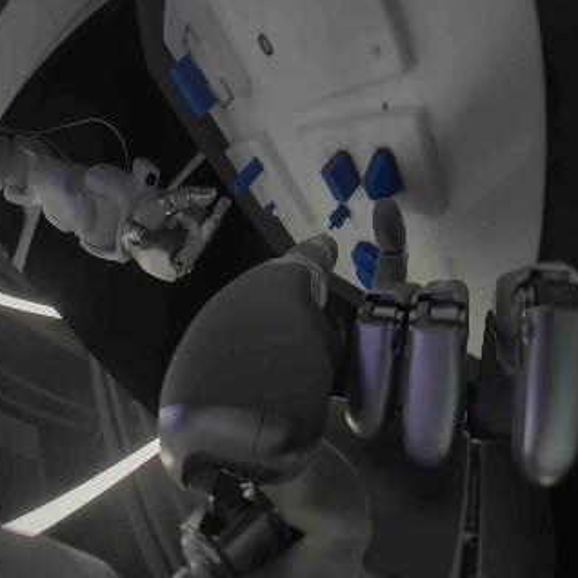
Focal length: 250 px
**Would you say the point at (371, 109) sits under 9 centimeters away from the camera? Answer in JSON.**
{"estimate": false}

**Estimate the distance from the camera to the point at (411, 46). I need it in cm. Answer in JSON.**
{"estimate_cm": 7.0}

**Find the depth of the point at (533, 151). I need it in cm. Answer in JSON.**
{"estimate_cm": 5.5}

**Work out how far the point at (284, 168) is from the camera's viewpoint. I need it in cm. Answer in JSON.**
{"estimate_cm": 24.5}

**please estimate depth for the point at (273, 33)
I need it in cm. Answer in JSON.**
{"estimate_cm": 11.6}

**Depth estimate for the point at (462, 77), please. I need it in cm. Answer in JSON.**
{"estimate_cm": 6.2}

